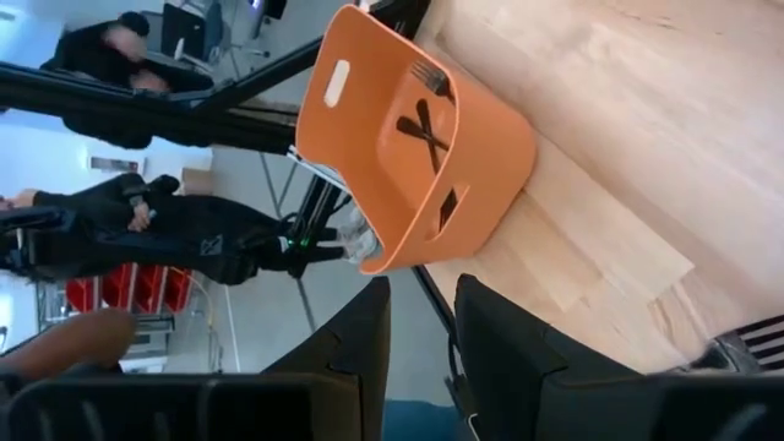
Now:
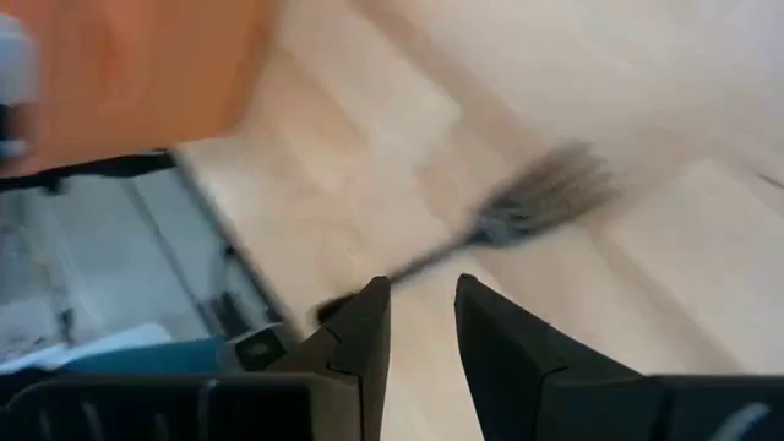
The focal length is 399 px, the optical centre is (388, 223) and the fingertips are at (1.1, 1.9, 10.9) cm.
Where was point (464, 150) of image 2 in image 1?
[698, 295]
